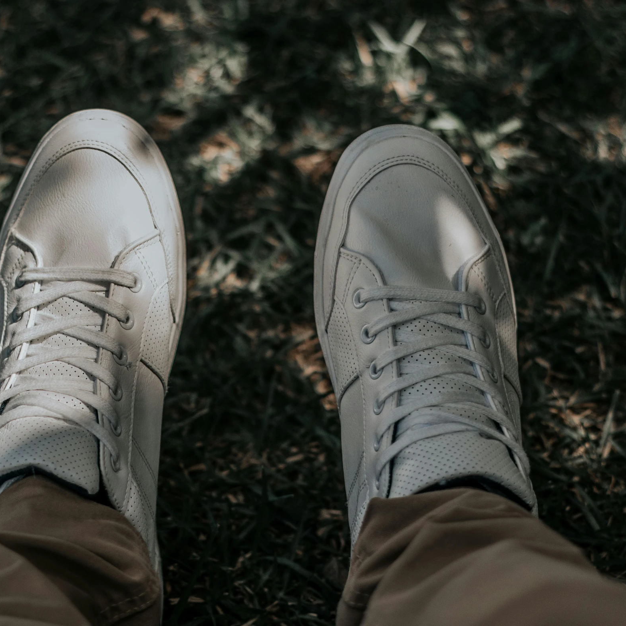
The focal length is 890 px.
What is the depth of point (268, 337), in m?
0.553
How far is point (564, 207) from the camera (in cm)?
57.9
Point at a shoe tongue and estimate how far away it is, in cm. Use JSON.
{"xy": [43, 432], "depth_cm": 44.0}
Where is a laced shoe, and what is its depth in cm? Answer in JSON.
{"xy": [83, 320], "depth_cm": 50.2}
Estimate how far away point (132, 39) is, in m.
0.628
